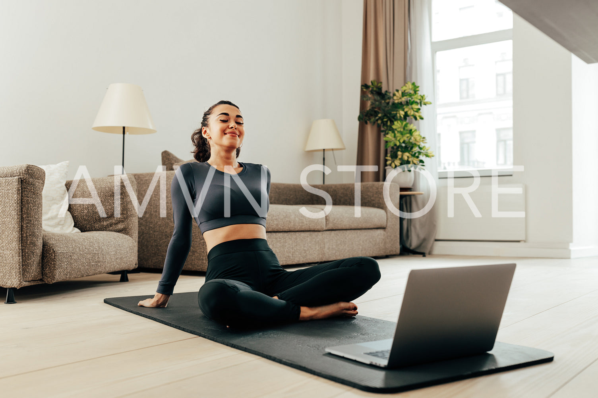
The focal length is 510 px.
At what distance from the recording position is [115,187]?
268 cm

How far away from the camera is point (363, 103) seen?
17.1 feet

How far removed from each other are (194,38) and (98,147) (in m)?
1.27

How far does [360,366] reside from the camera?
1.08 metres

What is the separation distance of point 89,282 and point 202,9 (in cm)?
248

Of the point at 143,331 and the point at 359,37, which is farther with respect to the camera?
the point at 359,37

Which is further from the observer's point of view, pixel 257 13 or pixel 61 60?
pixel 257 13

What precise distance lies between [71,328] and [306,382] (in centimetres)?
93

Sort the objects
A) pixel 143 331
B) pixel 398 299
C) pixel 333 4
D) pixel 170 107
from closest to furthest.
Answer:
pixel 143 331, pixel 398 299, pixel 170 107, pixel 333 4

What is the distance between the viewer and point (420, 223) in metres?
4.79

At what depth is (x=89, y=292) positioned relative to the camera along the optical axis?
2393 millimetres

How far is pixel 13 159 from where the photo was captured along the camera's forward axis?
304 cm

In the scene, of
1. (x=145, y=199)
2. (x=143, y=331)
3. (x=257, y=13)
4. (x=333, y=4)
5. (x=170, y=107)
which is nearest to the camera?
(x=143, y=331)

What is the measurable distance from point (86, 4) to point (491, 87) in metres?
3.52

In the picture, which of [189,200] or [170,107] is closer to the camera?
[189,200]

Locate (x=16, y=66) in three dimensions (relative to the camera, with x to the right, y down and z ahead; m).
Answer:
(-1.71, -0.80, 3.07)

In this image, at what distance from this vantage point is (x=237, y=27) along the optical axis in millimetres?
4477

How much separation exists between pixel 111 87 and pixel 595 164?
13.4 ft

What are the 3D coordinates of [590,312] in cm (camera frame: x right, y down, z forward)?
(104, 40, 180)

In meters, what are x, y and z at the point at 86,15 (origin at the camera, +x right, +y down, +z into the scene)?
(-1.44, -1.24, 3.41)

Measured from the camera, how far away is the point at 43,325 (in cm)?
163

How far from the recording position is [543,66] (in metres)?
4.27

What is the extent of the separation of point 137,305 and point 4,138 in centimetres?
175
